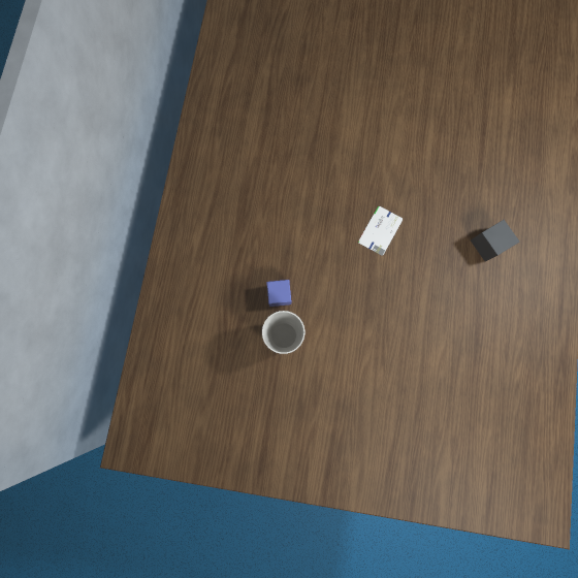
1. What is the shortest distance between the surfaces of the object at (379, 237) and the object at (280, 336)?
20.2 cm
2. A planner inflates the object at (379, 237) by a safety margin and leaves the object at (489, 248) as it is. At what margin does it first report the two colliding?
13.5 cm
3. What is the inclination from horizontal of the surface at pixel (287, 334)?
0 deg
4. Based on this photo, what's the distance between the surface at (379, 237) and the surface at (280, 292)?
22.5 cm
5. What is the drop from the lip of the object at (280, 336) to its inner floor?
9.2 cm
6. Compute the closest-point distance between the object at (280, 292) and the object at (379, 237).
15.6 cm
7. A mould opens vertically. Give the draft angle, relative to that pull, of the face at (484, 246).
1 deg
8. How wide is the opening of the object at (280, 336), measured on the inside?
6.6 cm
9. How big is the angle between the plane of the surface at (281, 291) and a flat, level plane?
0 deg
